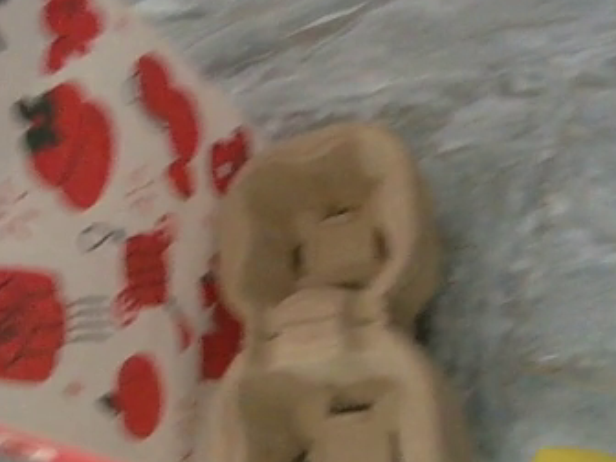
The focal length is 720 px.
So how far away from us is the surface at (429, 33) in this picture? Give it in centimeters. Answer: 47.7 centimetres
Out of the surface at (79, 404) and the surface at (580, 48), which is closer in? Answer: The surface at (79, 404)
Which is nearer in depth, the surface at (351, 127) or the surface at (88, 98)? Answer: The surface at (88, 98)
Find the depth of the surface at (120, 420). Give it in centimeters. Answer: 31.2 centimetres
